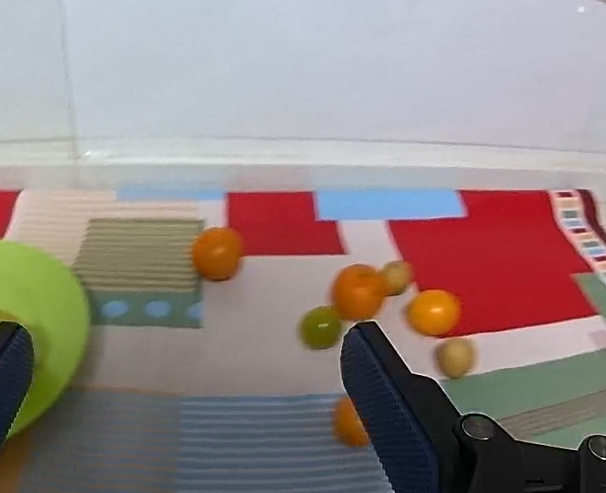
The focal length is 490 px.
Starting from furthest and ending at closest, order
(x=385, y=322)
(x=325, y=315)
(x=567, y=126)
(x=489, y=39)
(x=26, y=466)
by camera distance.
(x=567, y=126), (x=489, y=39), (x=385, y=322), (x=325, y=315), (x=26, y=466)

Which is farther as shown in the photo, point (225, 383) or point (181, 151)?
point (181, 151)

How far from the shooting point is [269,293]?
14.57 inches

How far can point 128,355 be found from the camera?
300 millimetres

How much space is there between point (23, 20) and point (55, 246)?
0.694 feet

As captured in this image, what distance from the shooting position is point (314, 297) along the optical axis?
1.227ft

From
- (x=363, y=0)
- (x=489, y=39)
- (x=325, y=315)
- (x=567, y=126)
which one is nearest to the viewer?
(x=325, y=315)

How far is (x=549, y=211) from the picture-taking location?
500 millimetres

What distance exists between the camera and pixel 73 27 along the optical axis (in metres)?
0.362

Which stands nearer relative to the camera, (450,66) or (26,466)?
(26,466)

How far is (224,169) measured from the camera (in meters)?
0.454

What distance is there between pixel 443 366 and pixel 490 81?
0.306m

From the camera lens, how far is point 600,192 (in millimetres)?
555

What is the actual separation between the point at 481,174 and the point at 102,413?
1.424 ft

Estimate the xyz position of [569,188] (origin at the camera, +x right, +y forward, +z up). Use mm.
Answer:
(337, 535, 60)

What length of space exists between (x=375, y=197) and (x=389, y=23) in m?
0.169

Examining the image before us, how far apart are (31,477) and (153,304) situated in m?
0.160

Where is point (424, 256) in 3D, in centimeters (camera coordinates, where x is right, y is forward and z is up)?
(11.0, 42.8, -1.1)

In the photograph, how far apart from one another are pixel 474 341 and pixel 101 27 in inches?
15.91

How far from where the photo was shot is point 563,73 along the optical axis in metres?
0.472

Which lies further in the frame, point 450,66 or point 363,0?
point 450,66

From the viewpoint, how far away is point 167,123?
0.434m

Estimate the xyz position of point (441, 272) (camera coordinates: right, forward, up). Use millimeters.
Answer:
(122, 412, -24)
